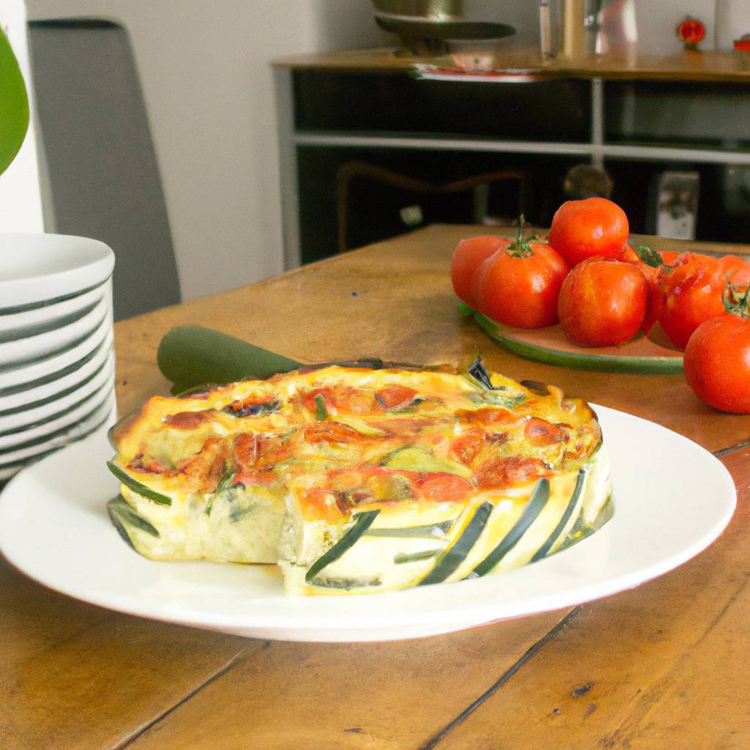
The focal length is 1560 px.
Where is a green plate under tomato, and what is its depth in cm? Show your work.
Location: (584, 356)
Endpoints: (461, 310), (681, 364)
Size in the image = √((681 - 461)² + (364 - 310)²) = 227 px
Actual size ≈ 17.1 cm
Depth = focal length × actual size / size in the image = 1560 × 17.1 / 227 = 117.5 cm
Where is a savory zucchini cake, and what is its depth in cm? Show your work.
Location: (364, 476)
Endpoints: (120, 480), (607, 472)
Size in the image = √((607 - 120)² + (480 - 472)²) = 487 px
Actual size ≈ 24.2 cm
Depth = focal length × actual size / size in the image = 1560 × 24.2 / 487 = 77.5 cm
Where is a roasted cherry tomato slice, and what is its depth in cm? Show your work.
Location: (444, 488)
Endpoints: (419, 487), (472, 488)
Size in the image = √((472 - 419)² + (488 - 487)²) = 53 px
Actual size ≈ 2.6 cm
Depth = focal length × actual size / size in the image = 1560 × 2.6 / 53 = 76.5 cm
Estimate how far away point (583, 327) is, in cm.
116.7
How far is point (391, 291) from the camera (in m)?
1.414
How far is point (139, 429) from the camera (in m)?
0.813
